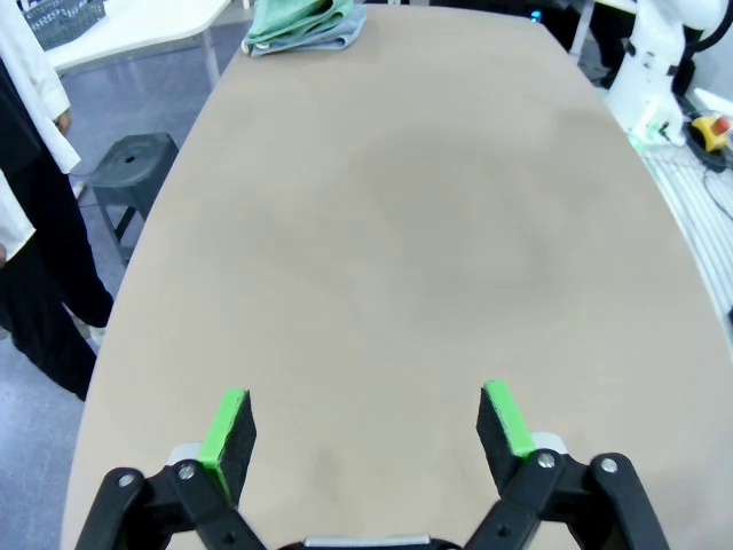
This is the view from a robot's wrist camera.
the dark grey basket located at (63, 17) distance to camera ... 29 in.
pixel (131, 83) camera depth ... 91 in.
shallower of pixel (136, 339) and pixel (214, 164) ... Pixel (136, 339).
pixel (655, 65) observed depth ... 23 in.
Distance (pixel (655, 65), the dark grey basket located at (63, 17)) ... 56 in.
